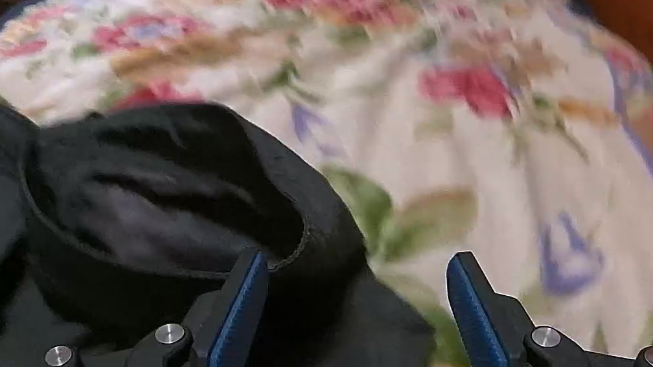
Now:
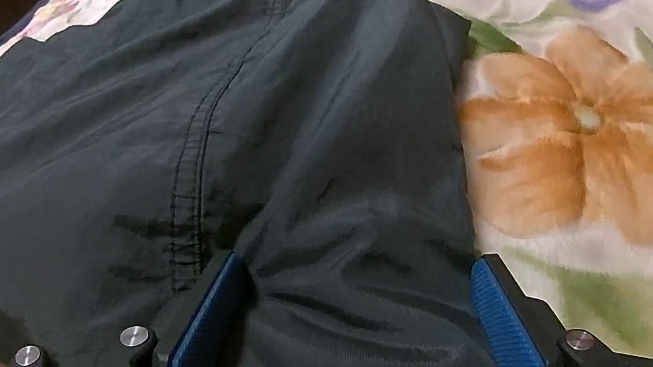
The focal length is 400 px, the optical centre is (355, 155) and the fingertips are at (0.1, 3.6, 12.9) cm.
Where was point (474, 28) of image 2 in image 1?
[437, 328]
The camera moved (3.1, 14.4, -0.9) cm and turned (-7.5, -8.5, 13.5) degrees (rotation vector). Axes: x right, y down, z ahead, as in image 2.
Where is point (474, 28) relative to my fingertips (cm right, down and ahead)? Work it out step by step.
In image 1: (437, 328)
Lens distortion: too large to triangulate
Depth ≈ 24.8 cm
Right of the camera ≈ 7.9 cm
Down from the camera ≈ -8.4 cm
From the fingertips = (right, down, depth) - fingertips = (7.9, -8.4, 24.8) - (0.1, 3.6, 12.9) = (7.8, -12.0, 11.9) cm
Between the fingers? no
